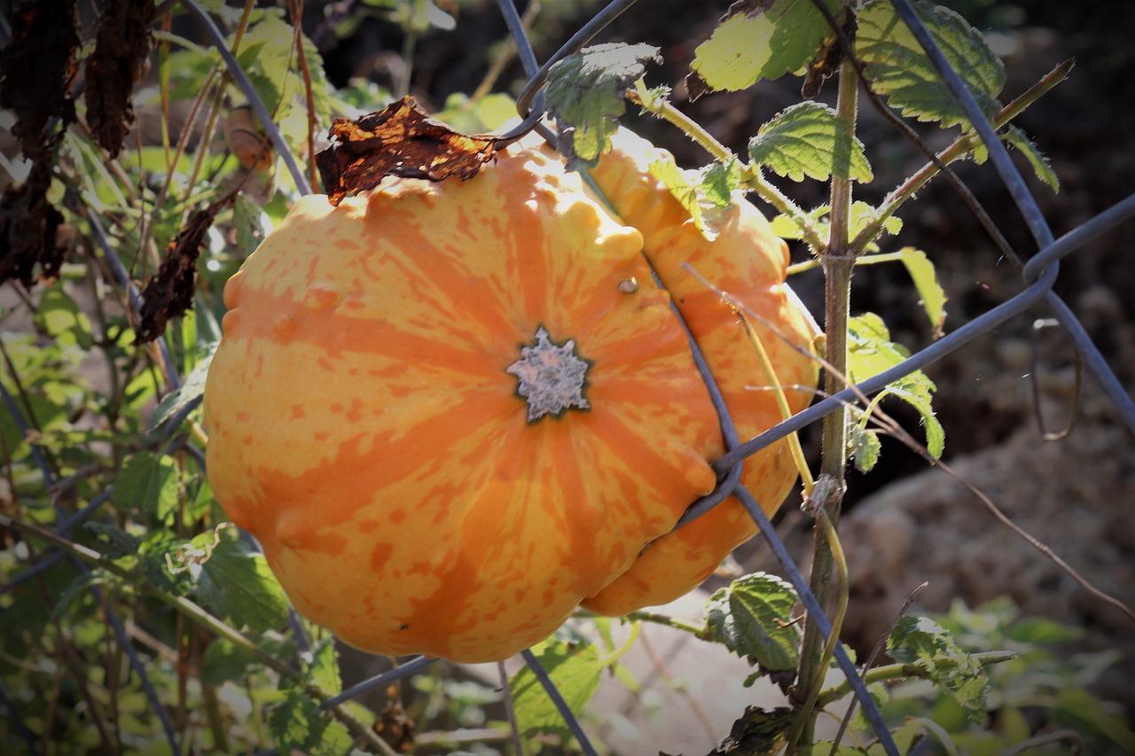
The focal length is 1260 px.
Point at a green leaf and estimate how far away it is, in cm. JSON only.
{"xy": [886, 358], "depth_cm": 31.2}
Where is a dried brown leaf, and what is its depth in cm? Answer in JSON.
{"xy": [397, 151], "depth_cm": 28.6}
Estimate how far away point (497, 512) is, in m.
0.279
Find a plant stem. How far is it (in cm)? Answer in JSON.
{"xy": [832, 380], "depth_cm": 29.7}
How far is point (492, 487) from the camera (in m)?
0.280
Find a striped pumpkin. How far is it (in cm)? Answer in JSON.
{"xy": [463, 411], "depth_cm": 28.1}
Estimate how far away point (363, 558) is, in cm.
28.0
